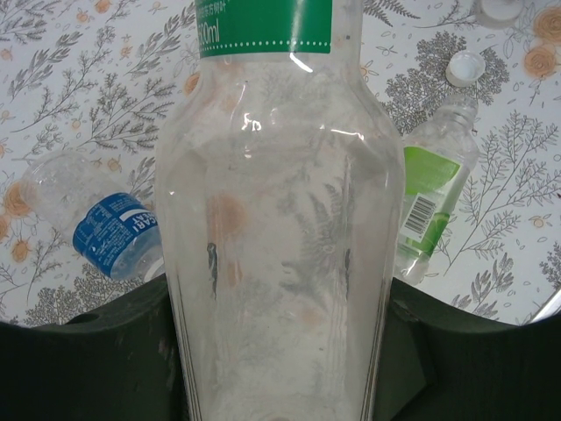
Input: Identify the tall bottle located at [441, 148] and give its position relative to the camera as x, y, z in centimeters, using the axes x right, y down, z forward.
Output: 12.5, -4.8, 26.1
